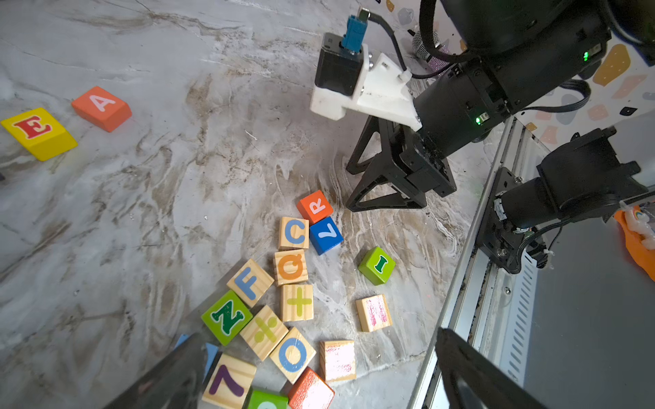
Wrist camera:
### Report the distance the blue block at column 326, row 237 lies ahead of the fingertips along the gripper's heading. [centimetres] Round it. Just the number.
15

### Are the gripper and the blue block at column 326, row 237 aligned to within 2.6cm? Return a boolean.
false

